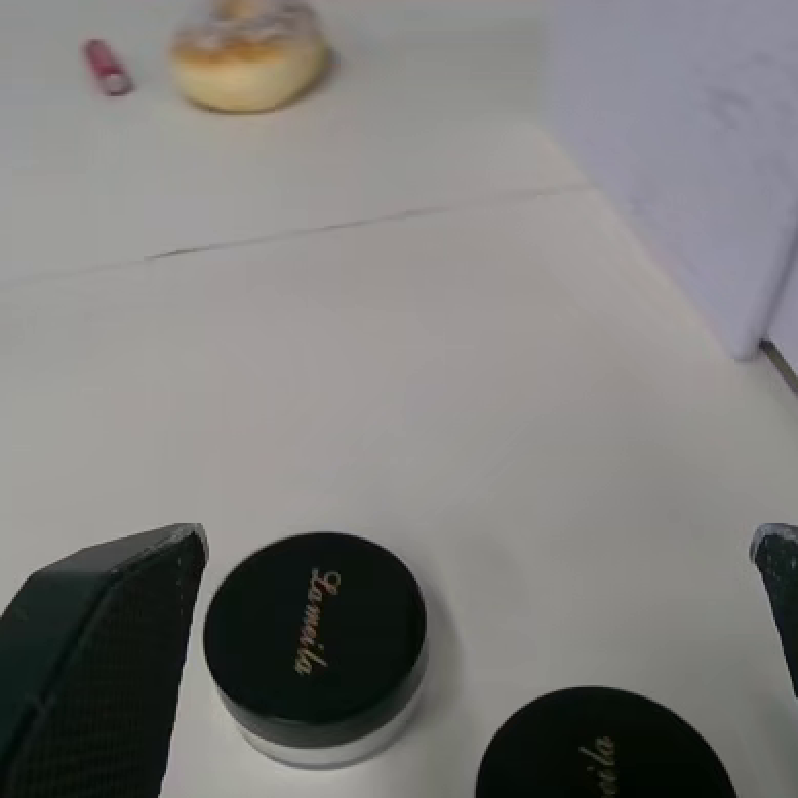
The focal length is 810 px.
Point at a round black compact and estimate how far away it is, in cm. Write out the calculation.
Position in the image: (316, 659)
Endpoints: (314, 534), (314, 766)
Span in pixels = 766 − 534 = 232 px
Real span ≈ 5.7 cm
Distance from the camera = focal length × real span / span in pixels = 810 × 5.7 / 232 = 19.9 cm
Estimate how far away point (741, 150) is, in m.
0.25
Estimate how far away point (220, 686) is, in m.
0.19
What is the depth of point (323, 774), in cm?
19.6
